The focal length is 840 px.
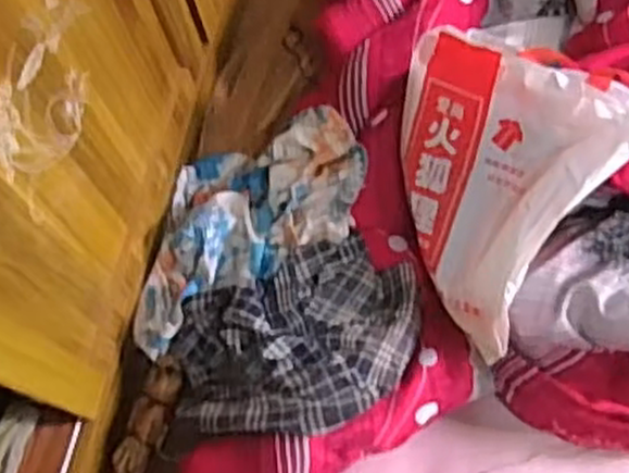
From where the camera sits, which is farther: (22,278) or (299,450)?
(299,450)

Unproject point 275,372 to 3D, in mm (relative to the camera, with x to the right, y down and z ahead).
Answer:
(-46, 163, 1058)

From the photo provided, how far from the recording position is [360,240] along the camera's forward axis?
44.18 inches

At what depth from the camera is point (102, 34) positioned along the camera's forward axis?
965 mm

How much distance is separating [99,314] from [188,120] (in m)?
0.326

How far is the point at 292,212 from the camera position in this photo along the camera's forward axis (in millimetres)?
1151

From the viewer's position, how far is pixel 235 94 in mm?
1356

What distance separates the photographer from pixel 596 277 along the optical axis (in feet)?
3.276

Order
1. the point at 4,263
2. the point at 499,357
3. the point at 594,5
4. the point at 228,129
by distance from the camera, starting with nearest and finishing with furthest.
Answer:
1. the point at 4,263
2. the point at 499,357
3. the point at 594,5
4. the point at 228,129

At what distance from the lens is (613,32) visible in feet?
3.564

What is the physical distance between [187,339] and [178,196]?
227 millimetres

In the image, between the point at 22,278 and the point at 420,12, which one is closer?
the point at 22,278

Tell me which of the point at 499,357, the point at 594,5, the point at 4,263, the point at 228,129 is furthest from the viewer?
the point at 228,129

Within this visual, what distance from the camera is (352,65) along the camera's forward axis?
3.972 ft

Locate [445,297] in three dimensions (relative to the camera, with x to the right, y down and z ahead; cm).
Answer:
(16.9, 7.7, 107.9)

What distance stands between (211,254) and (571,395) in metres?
0.501

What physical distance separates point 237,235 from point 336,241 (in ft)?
0.483

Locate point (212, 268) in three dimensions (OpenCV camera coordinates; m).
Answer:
(-0.136, 0.040, 1.159)

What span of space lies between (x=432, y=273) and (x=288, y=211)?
0.213m

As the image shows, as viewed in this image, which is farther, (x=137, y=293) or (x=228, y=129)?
(x=228, y=129)

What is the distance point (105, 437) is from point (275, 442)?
0.892 ft

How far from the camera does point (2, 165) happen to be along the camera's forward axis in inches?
31.95

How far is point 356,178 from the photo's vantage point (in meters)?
1.147
